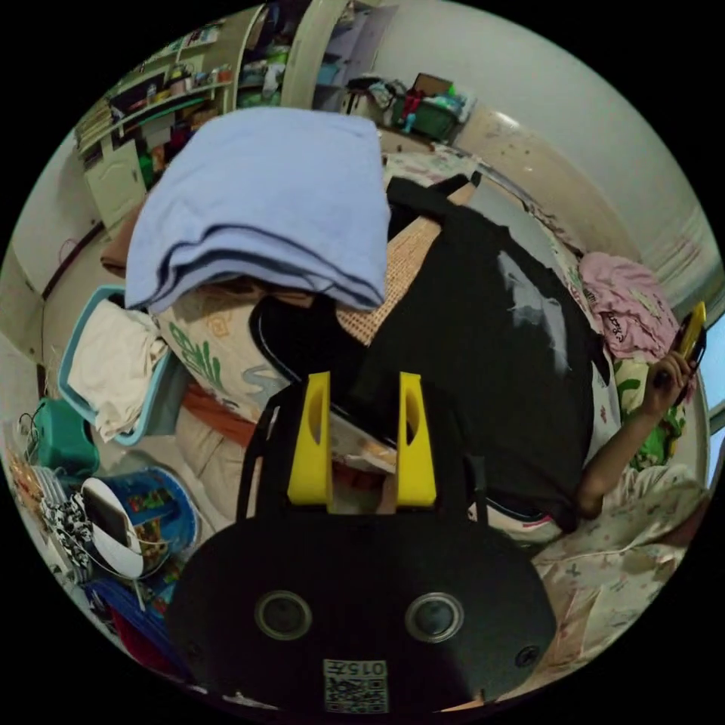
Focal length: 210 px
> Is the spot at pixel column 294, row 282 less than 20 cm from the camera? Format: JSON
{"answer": true}
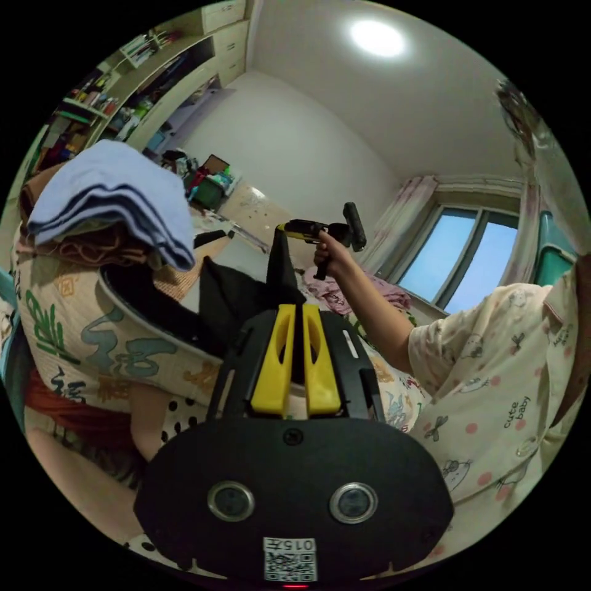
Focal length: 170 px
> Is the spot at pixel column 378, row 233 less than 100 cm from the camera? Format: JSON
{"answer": false}
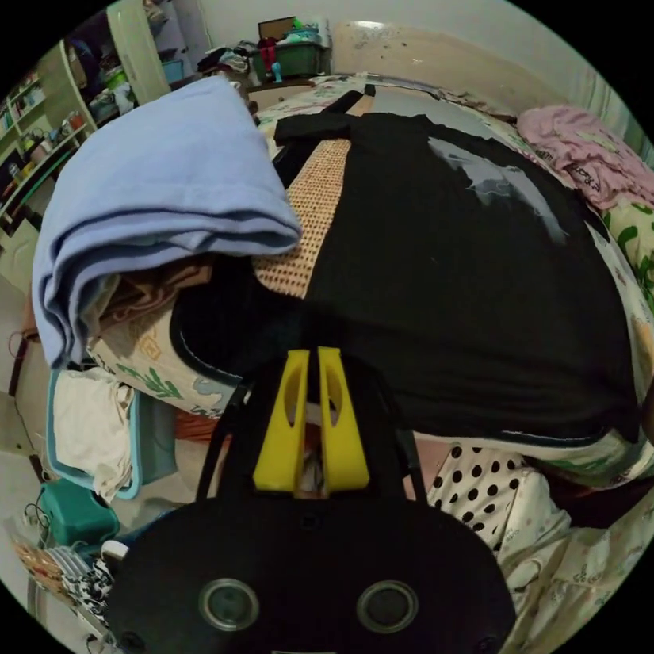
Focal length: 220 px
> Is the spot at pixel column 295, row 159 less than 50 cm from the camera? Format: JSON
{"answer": true}
